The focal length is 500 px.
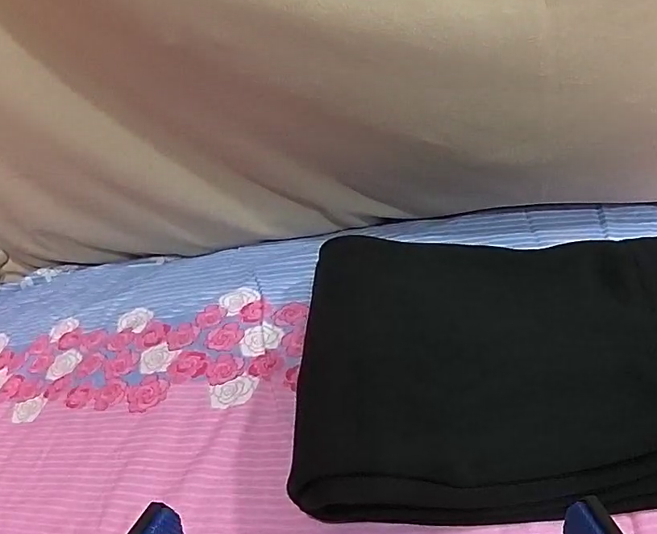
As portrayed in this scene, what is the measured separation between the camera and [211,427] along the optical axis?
291 mm

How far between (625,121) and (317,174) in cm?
23.6

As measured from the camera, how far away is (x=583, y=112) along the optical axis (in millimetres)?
301

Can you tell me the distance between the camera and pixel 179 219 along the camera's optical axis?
0.446m

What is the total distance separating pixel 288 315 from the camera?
0.374m

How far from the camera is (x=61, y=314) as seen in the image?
45.1cm

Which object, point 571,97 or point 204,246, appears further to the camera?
point 204,246

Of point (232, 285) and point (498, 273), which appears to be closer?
point (498, 273)

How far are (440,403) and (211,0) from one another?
0.269 m

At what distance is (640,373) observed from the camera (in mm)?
207

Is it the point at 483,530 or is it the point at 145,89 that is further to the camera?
the point at 145,89

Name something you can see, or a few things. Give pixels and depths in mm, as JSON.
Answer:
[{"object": "tan curtain", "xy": [374, 31], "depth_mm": 280}, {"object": "black pants", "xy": [543, 385], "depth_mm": 217}]

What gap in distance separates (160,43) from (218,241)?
0.205 metres

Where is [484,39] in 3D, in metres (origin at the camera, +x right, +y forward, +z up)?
(0.090, 0.273, 0.143)

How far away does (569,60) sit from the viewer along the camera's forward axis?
0.894 feet

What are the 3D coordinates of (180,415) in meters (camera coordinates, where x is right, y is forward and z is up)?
(-0.097, 0.304, -0.092)

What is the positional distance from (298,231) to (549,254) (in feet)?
0.766

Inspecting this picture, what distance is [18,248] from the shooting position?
1.653 feet
